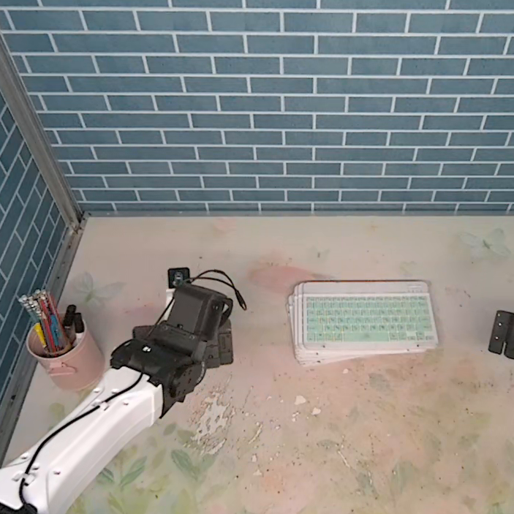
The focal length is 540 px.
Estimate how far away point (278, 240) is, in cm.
120.2
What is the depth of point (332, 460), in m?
0.881
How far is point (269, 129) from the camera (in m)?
1.094
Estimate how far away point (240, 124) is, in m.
1.086
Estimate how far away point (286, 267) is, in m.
1.146
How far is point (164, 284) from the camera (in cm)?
111.5
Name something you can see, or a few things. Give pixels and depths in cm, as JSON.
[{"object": "white key keyboard", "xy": [305, 357], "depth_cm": 98.6}, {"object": "green key keyboard", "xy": [335, 316], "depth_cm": 102.3}]
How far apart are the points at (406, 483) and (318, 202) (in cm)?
65.1
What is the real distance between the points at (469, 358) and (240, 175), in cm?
61.6
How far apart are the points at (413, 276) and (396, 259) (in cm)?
6.4
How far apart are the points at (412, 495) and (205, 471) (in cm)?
33.2
